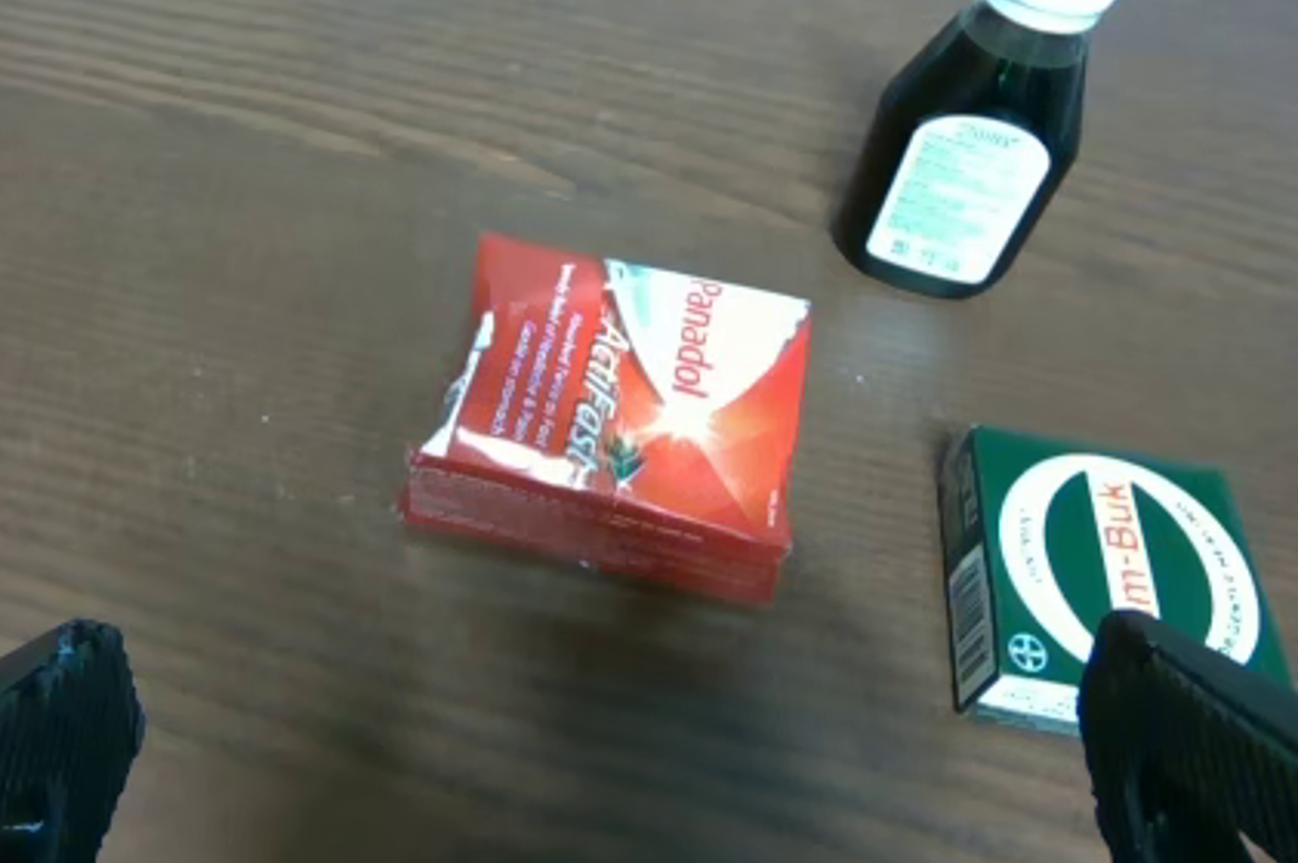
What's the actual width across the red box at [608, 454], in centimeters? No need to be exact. 8
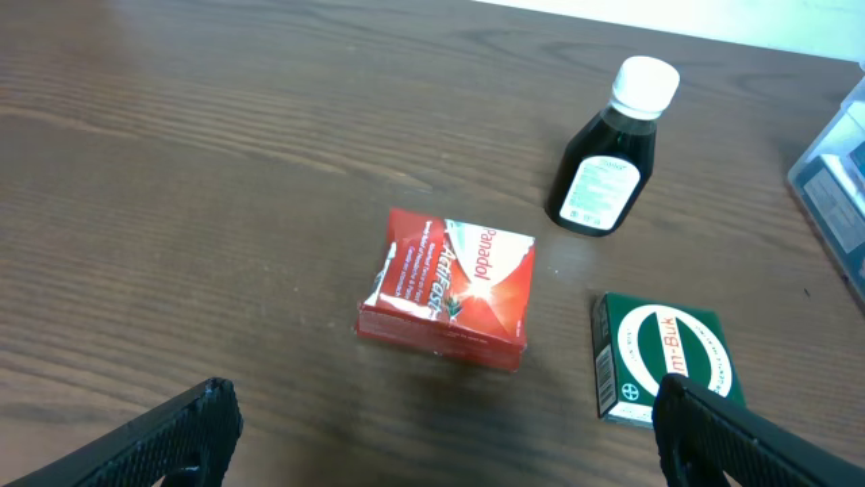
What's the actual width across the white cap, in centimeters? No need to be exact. 3
